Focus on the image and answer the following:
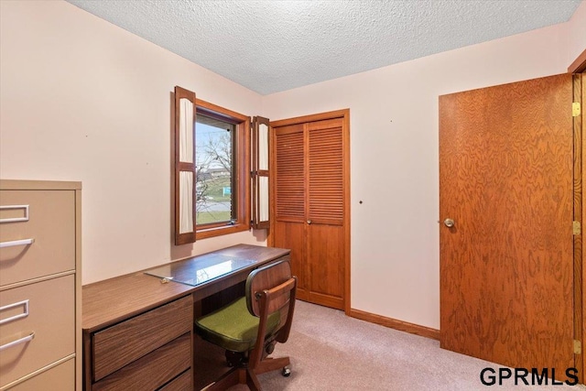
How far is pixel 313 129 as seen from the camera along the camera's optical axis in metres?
2.96

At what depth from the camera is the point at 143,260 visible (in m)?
1.99

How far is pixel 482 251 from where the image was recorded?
2.01 metres

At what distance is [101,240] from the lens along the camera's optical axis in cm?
176

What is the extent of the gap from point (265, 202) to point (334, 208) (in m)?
0.80

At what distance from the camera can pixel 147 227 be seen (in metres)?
2.03

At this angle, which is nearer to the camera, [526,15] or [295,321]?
[526,15]

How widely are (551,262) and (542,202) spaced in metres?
0.41

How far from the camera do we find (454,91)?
7.33ft

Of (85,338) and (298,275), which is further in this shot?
(298,275)

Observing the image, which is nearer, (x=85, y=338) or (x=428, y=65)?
(x=85, y=338)

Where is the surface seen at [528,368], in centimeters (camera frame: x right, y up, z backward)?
(166, -122, -186)

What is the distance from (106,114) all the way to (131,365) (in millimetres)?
1539

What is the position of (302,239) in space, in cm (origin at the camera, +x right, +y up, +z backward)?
(11, -51, -307)

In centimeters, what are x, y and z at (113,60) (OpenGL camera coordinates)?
(-124, 93, -182)

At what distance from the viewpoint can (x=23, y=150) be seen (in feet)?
4.69

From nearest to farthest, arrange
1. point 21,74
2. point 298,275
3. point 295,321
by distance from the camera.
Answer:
point 21,74 < point 295,321 < point 298,275

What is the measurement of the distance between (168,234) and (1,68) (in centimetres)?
136

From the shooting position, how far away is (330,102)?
9.30 ft

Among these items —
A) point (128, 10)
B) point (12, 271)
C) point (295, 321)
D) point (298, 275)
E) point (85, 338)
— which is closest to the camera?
point (12, 271)

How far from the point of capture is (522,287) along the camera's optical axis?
1.88 metres

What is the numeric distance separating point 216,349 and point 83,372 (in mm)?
1280

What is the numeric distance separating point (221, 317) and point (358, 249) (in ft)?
4.91
